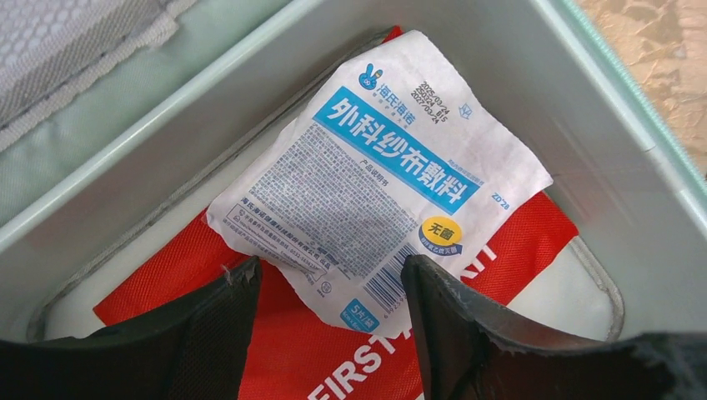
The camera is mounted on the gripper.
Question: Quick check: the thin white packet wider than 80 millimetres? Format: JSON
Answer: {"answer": true}

